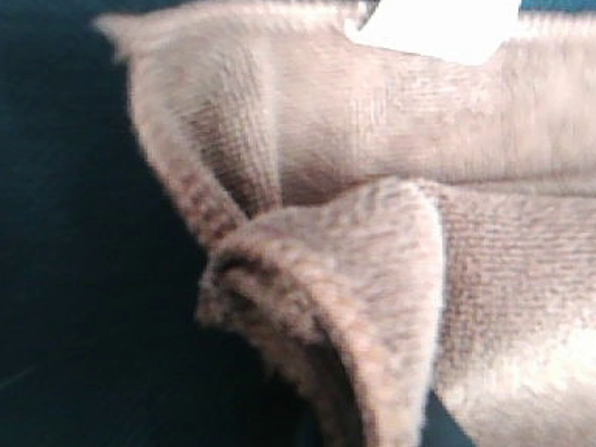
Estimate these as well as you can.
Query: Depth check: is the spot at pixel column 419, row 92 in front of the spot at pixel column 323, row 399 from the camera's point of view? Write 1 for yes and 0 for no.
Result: 0
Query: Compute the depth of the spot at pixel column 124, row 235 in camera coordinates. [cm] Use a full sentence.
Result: The distance from the camera to the spot at pixel column 124, row 235 comes out to 13.5 cm.
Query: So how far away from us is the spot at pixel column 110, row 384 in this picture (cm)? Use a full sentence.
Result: The distance from the camera to the spot at pixel column 110, row 384 is 13.3 cm.
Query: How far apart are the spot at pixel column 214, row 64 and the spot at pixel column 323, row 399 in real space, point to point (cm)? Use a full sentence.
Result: The spot at pixel column 323, row 399 lies at a distance from the spot at pixel column 214, row 64 of about 6.4 cm.
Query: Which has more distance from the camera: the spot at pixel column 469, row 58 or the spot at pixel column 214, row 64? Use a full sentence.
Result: Comparing the spot at pixel column 469, row 58 and the spot at pixel column 214, row 64, the more distant object is the spot at pixel column 469, row 58.
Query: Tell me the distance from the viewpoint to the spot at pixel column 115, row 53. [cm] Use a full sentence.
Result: Seen from the camera, the spot at pixel column 115, row 53 lies at a depth of 13.2 cm.
